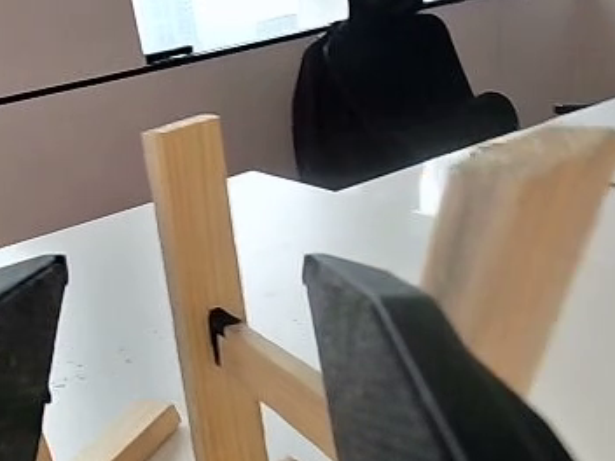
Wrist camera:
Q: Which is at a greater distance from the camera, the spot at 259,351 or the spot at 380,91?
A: It would be the spot at 380,91.
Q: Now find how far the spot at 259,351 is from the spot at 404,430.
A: They're about 6 in apart.
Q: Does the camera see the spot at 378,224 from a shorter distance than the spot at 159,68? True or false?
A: true
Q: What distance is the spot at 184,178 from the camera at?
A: Its depth is about 9 in.
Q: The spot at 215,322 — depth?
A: The spot at 215,322 sits about 10 in away.
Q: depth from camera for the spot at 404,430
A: Looks like 3 in.
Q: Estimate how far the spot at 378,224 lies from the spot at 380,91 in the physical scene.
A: I'd say 38 in.
